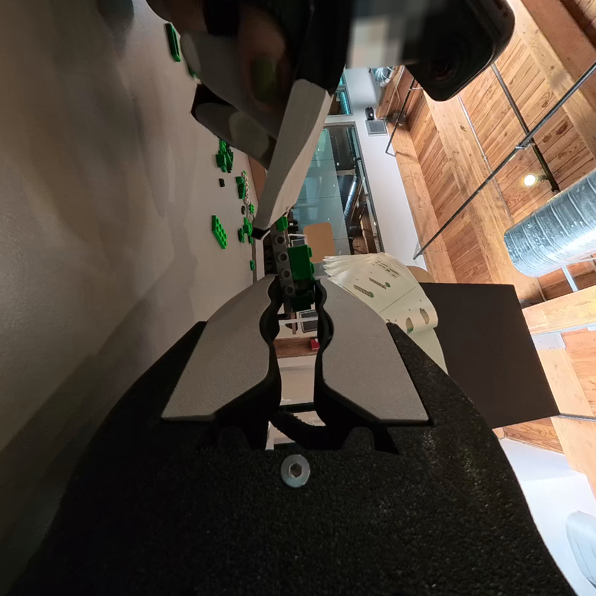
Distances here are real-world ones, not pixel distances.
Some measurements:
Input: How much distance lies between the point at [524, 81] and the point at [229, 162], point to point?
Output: roughly 4.14 metres
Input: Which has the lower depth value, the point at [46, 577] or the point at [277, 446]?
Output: the point at [46, 577]
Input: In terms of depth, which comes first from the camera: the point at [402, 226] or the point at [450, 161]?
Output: the point at [450, 161]
